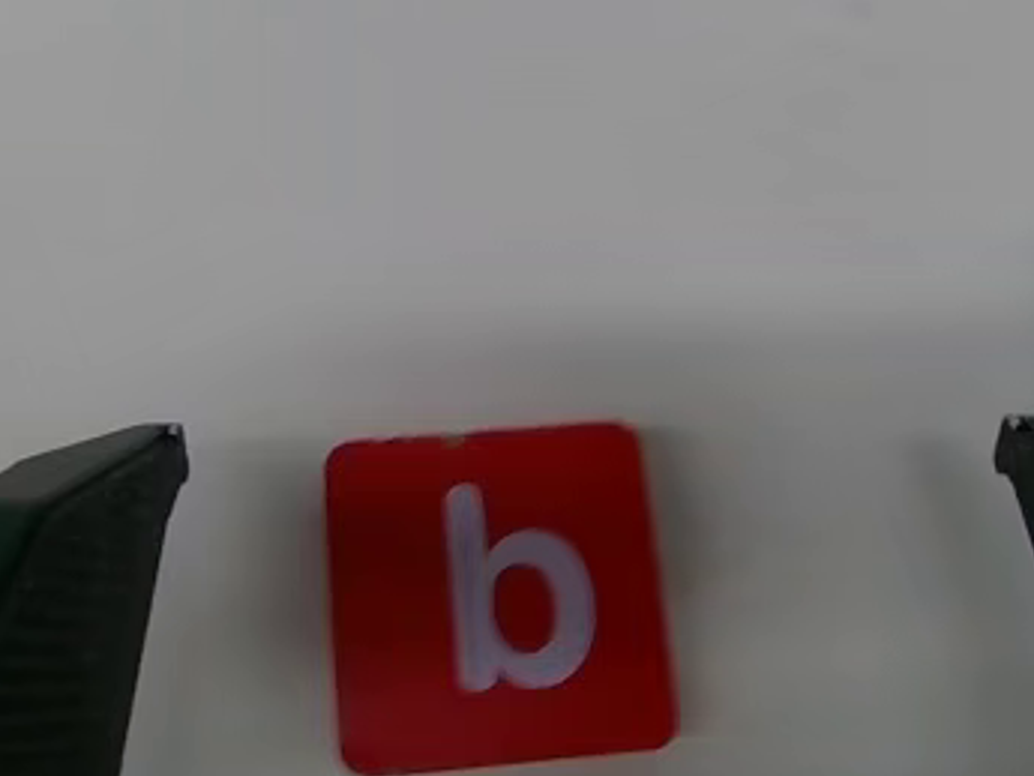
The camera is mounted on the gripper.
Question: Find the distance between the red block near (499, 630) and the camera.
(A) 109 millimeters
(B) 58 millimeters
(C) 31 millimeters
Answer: (A) 109 millimeters

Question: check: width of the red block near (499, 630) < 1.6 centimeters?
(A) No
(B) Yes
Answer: (A) No

